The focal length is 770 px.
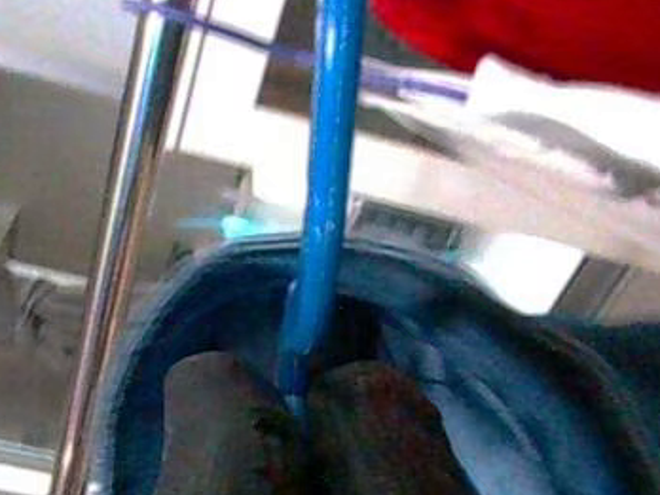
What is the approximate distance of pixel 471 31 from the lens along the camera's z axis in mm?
480

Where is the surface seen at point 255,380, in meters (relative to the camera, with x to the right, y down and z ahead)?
(-0.008, 0.014, 0.082)

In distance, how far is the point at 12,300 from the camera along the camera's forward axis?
1.133m

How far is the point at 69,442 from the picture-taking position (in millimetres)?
482

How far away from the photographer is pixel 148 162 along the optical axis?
39.7 centimetres

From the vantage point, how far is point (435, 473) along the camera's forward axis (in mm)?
68

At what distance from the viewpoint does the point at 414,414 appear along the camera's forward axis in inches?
3.00

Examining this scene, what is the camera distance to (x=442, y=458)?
0.071 m

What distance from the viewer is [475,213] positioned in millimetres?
851

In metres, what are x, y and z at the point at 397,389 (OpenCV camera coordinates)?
(0.007, 0.015, 0.080)

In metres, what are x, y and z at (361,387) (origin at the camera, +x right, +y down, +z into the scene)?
(0.003, 0.015, 0.079)

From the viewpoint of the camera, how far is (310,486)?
70 millimetres
